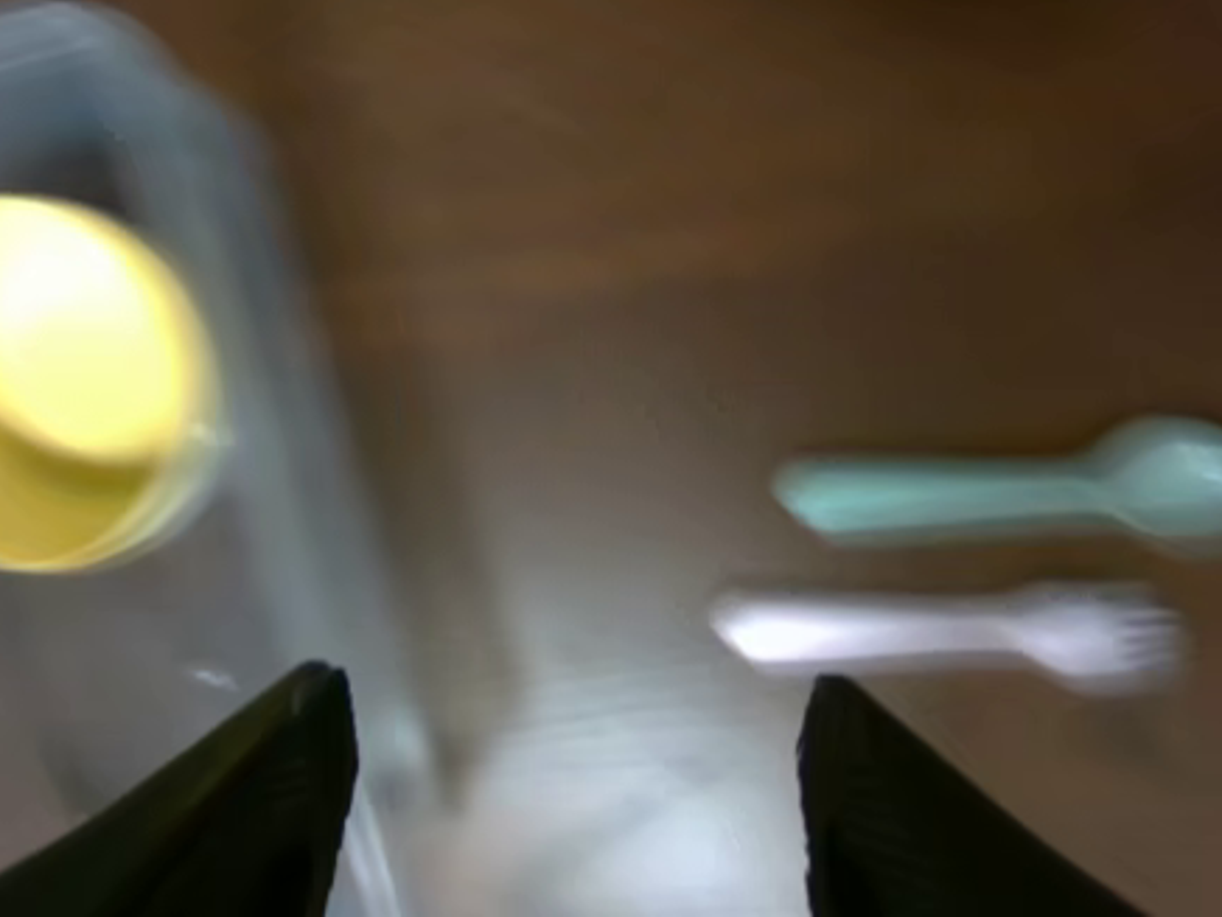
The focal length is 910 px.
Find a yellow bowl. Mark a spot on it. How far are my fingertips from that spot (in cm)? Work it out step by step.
Where the fingertips would meet: pixel (564, 742), depth ≈ 9.5 cm
Yellow bowl: pixel (18, 374), depth ≈ 31.6 cm
Forward = object depth - fingertip depth = 31.6 - 9.5 = 22.1 cm
Right of the fingertips ≈ -19.1 cm
Down from the fingertips ≈ -4.7 cm
Straight-line distance = √(forward² + right² + down²) = √(22.1² + (-19.1)² + (-4.7)²) = 29.6 cm
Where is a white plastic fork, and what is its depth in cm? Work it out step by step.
Position in the image: (1088, 632)
Opposite edges: (721, 639), (1181, 639)
Span in pixels = 1181 - 721 = 460 px
Physical span ≈ 16.6 cm
Depth = focal length · physical span / span in pixels = 910 · 16.6 / 460 = 32.8 cm
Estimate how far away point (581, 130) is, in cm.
32.1
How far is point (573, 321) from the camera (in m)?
0.33
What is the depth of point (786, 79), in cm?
31.3
